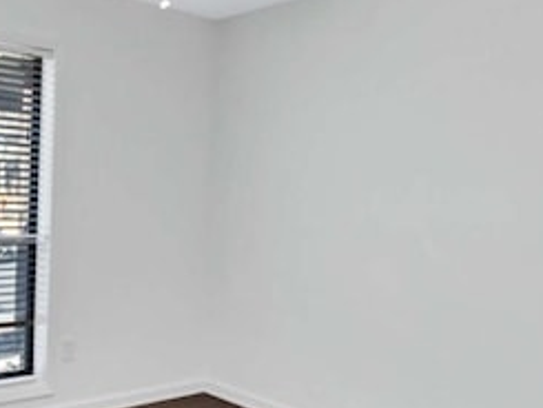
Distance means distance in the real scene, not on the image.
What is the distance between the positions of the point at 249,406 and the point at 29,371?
132 cm

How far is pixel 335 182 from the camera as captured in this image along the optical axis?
3768 mm

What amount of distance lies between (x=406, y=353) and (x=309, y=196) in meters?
0.98

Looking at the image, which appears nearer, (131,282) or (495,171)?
(495,171)

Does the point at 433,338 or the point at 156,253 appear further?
the point at 156,253

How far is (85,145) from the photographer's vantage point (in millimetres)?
3670

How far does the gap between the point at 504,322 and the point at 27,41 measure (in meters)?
2.60

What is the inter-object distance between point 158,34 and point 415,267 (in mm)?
1960

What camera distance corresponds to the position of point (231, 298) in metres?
4.27

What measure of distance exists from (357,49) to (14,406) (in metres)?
2.57

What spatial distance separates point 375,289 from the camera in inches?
141

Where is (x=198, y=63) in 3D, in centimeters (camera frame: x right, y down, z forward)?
(-47, -87, 428)

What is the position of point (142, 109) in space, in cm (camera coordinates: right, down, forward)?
(-76, -55, 396)

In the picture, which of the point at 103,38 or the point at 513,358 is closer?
the point at 513,358

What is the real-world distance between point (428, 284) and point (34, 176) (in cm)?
206

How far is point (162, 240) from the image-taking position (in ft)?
13.5

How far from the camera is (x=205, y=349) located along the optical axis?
439 centimetres

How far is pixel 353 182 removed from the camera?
3.69 meters

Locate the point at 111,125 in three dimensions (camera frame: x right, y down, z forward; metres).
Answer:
(-0.91, -0.45, 3.80)

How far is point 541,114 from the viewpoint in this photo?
121 inches

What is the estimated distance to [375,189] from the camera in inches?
142
